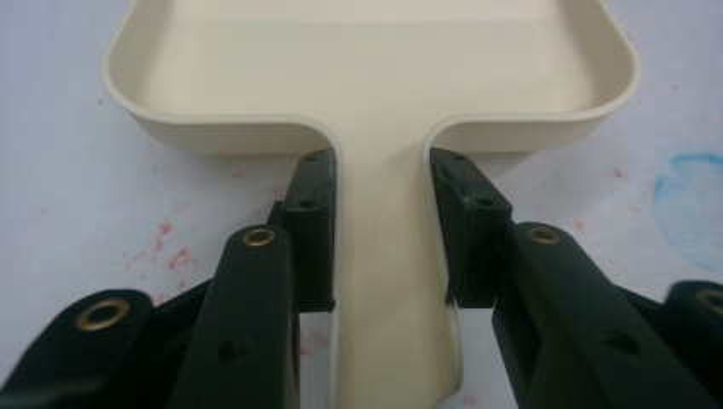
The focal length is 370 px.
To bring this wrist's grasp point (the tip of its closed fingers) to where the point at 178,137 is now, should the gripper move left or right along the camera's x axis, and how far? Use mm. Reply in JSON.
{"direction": "left", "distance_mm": 58}

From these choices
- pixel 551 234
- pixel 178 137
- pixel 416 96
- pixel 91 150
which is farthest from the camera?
pixel 91 150

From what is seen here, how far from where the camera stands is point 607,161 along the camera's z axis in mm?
149

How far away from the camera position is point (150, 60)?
0.444 feet

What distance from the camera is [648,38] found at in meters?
0.17

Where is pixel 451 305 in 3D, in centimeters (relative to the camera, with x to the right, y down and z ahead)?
(2.2, 2.5, 9.2)

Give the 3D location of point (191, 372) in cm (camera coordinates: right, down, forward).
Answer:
(-1.9, 1.9, 4.2)

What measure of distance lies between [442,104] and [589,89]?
0.05 m

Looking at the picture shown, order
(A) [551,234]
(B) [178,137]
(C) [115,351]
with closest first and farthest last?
(C) [115,351], (A) [551,234], (B) [178,137]

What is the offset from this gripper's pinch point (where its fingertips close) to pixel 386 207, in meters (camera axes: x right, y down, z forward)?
(0.003, 0.005, 0.002)

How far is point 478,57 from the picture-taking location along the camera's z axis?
0.468 feet

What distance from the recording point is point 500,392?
0.12m

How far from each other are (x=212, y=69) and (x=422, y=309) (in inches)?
4.53

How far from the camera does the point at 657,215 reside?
0.14 metres

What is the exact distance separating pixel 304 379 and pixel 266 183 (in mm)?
74

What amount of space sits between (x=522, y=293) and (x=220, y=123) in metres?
0.08

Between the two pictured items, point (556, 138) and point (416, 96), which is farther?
point (416, 96)

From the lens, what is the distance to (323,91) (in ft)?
0.44

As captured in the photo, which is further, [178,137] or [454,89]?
[454,89]

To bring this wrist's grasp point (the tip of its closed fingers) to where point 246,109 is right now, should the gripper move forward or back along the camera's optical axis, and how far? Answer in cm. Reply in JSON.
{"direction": "forward", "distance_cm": 2.2}

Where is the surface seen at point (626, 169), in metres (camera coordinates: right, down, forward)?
(0.107, -0.014, 0.148)

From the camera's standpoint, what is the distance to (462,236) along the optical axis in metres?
0.07

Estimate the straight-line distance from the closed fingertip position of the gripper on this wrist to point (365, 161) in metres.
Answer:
0.01

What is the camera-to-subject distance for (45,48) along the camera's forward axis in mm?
175

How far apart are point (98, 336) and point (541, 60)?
15.6 cm

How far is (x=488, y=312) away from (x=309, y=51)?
117 millimetres

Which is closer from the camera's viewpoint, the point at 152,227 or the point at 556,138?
the point at 556,138
